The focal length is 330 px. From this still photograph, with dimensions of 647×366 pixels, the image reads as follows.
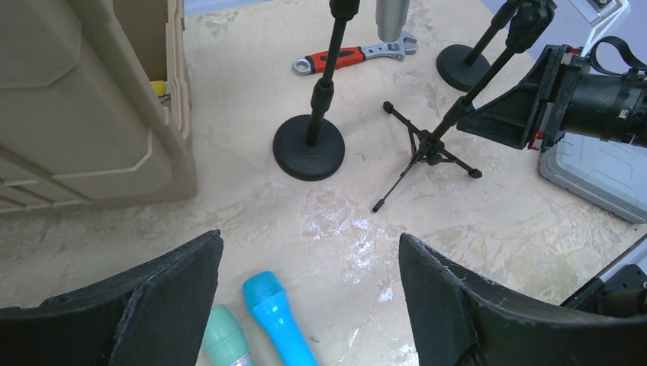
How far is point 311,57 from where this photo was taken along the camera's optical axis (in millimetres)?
559

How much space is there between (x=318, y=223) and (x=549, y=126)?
29.2 cm

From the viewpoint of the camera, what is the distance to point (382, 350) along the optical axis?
1.342ft

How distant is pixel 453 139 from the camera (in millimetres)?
562

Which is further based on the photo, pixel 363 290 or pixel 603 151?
pixel 603 151

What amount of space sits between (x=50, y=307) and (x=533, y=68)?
37.9 centimetres

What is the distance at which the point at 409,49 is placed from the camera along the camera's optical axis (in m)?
0.616

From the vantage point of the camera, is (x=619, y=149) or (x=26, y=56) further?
(x=619, y=149)

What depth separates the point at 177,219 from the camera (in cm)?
42.8

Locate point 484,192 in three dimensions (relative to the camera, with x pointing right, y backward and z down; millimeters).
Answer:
(253, -531, 11)

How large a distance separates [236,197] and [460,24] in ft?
1.951

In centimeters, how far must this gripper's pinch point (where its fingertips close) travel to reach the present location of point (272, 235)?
30.4

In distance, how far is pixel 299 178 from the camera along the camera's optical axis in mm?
479

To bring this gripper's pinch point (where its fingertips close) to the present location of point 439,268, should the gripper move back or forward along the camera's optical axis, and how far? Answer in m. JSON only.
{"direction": "back", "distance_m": 0.048}

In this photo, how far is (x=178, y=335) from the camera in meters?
0.101

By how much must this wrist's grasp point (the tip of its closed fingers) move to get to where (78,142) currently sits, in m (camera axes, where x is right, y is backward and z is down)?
(-0.116, -0.012, -0.046)

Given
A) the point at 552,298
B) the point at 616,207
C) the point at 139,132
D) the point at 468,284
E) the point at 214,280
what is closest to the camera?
the point at 468,284

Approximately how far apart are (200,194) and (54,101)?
0.328 m

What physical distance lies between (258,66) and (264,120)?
108 mm

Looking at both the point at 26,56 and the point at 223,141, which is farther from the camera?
the point at 223,141

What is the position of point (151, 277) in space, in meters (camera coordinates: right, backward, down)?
(-0.048, -0.088, 0.025)

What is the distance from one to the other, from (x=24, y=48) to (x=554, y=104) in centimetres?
36.5

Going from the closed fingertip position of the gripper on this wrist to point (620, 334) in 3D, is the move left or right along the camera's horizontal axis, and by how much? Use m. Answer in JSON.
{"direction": "right", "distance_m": 0.047}

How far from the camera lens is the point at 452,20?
27.24 inches

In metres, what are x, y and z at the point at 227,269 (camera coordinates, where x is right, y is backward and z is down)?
(-0.128, -0.415, 0.106)

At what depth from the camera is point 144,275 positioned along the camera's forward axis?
9.0 cm

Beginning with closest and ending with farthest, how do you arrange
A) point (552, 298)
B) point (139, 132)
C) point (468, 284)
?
point (468, 284) → point (139, 132) → point (552, 298)
